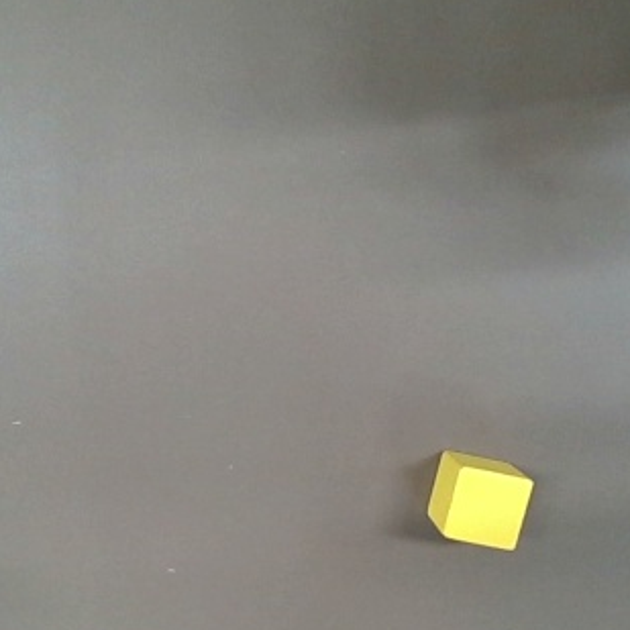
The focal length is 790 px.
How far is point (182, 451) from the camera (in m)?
0.561
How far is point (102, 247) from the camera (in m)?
0.533
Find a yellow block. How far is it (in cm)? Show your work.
Position in the image: (480, 498)
Opposite edges: (432, 488), (525, 513)
Span in pixels = sqrt((525 - 432)^2 + (513 - 488)^2) = 96 px
Real span ≈ 6.2 cm
Depth = focal length * real span / span in pixels = 790 * 6.2 / 96 = 51.0 cm
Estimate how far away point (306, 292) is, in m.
0.536
